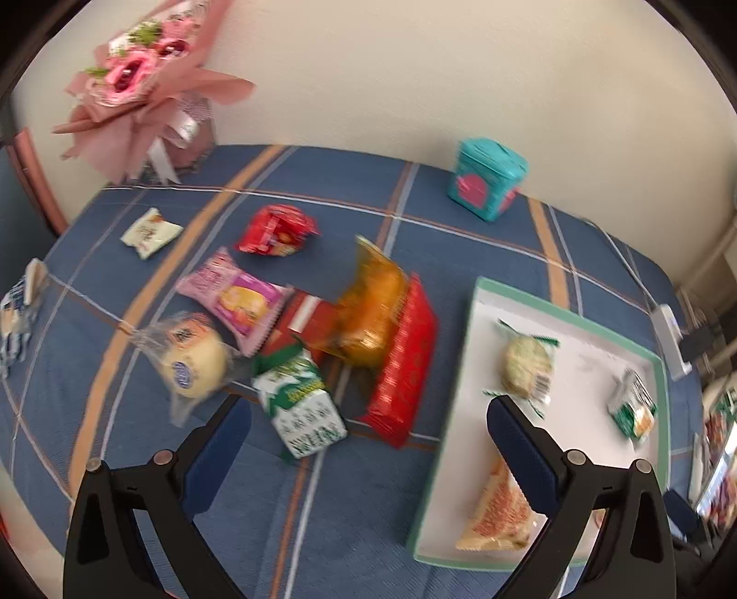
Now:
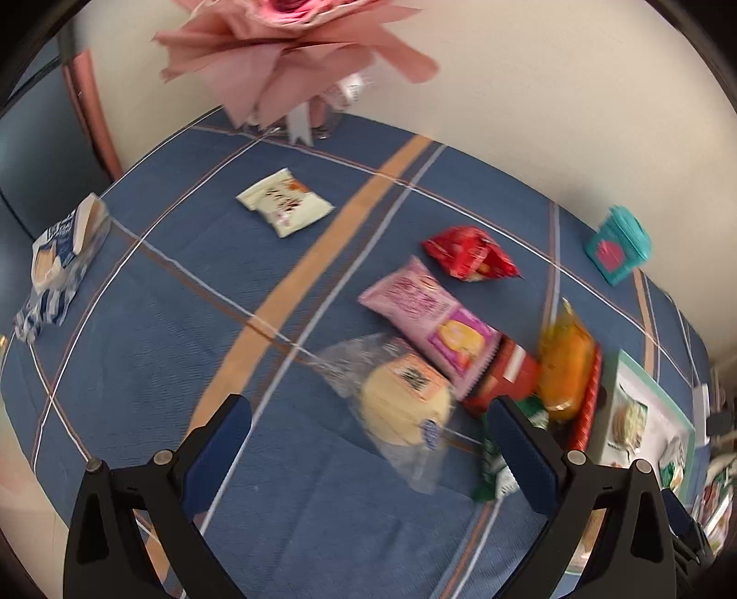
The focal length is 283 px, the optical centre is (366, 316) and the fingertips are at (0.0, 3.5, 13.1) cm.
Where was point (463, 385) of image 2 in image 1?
[249, 342]
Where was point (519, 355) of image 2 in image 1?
[310, 305]
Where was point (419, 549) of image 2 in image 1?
[235, 510]
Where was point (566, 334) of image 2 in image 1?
[364, 271]
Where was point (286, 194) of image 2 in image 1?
[148, 227]
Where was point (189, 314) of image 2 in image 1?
[89, 329]
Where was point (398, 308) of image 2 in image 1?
[194, 288]
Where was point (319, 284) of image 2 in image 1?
[163, 288]
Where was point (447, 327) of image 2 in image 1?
[228, 293]
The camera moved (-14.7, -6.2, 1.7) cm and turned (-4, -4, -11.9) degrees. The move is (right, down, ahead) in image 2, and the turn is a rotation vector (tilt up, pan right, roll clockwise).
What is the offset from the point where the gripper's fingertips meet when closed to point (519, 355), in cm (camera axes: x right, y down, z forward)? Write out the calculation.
In image 1: (310, 305)
Lens distortion: too large to triangulate
Depth by eye: about 20.1 cm
Right of the camera: about 12.2 cm
Down from the camera: about 3.1 cm
From the fingertips = (right, down, depth) - fingertips = (12.2, 3.1, 20.1) - (0.0, 3.5, 13.1) = (12.2, -0.4, 7.0) cm
Between the fingers? no
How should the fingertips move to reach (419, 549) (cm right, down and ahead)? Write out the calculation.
In image 1: (235, 510)
Lens distortion: too large to triangulate
Depth by eye: about 15.1 cm
Right of the camera: about 3.9 cm
Down from the camera: about 17.0 cm
From the fingertips = (right, down, depth) - fingertips = (3.9, 17.0, 15.1) - (0.0, 3.5, 13.1) = (3.9, 13.5, 2.0) cm
Between the fingers? no
